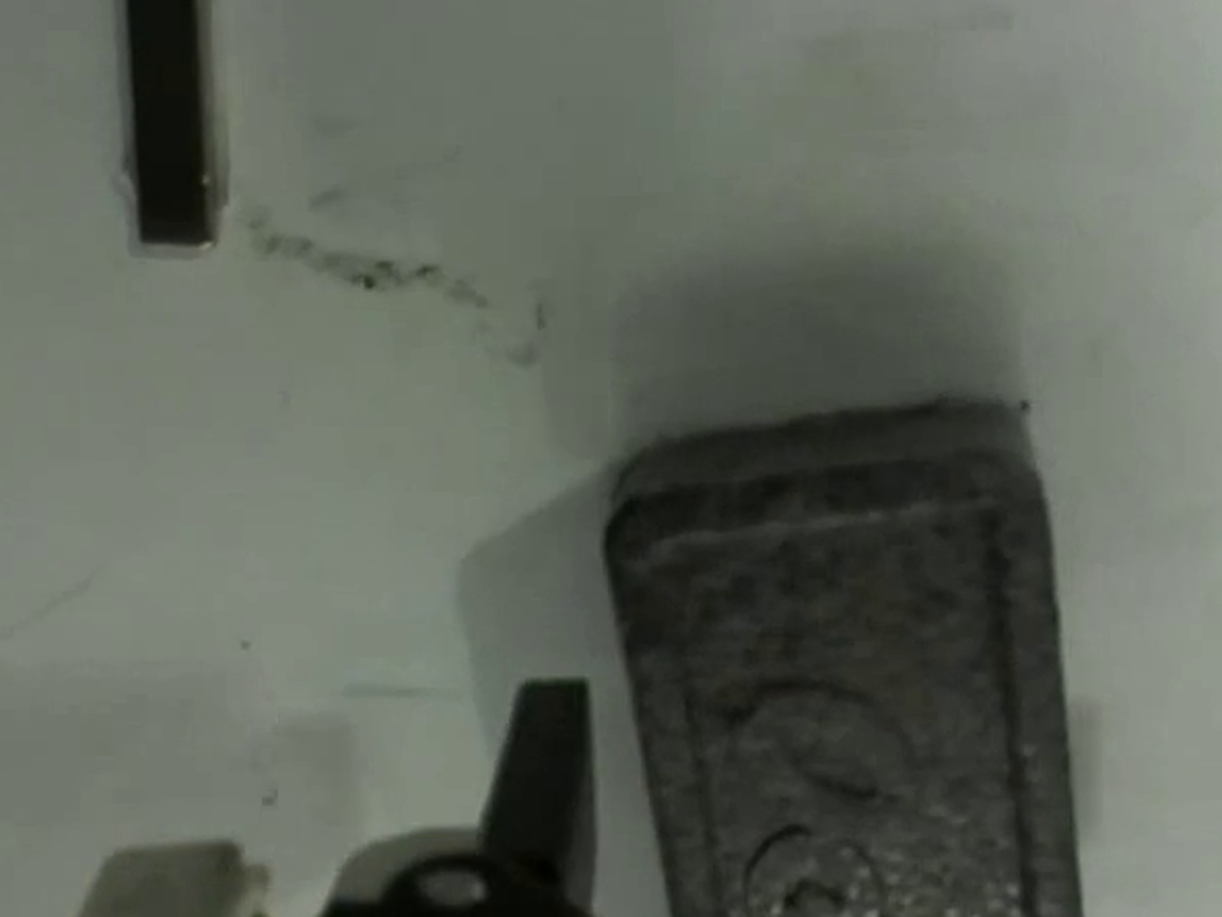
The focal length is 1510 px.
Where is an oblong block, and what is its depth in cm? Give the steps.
Pixel: (847, 676)
Edges: (648, 778), (1063, 715)
Apparent size = √((1063 - 648)² + (778 - 715)²) = 420 px
Real size ≈ 5.1 cm
Depth = focal length × real size / apparent size = 1510 × 5.1 / 420 = 18.3 cm
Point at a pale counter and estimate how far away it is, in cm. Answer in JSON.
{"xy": [42, 454], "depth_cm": 20.6}
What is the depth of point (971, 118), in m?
0.181
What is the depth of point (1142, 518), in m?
0.191
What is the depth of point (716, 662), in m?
0.179
